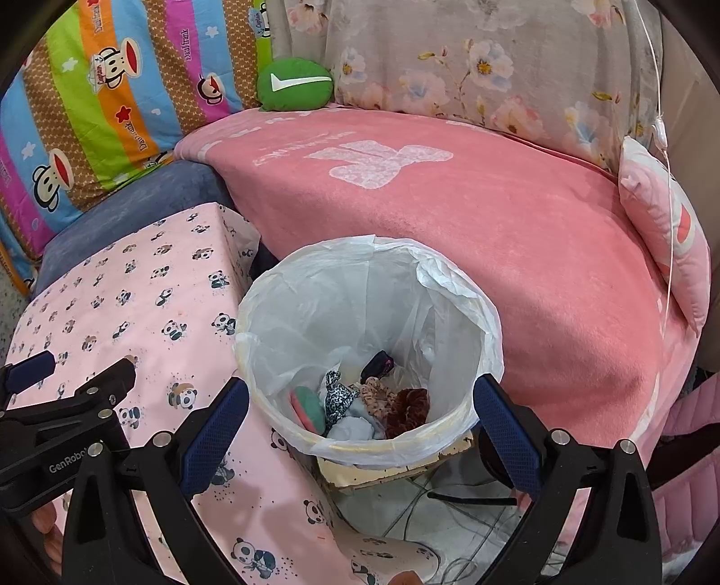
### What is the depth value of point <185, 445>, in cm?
About 6.1 cm from the camera.

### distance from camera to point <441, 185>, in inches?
It's roughly 16.1 in from the lens.

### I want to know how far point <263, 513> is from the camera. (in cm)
Looks like 15.3 cm.

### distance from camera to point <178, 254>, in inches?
14.5 in or so.

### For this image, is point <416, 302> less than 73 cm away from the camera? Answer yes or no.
yes

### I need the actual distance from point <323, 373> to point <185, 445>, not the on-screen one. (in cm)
I'd say 37.4 cm.

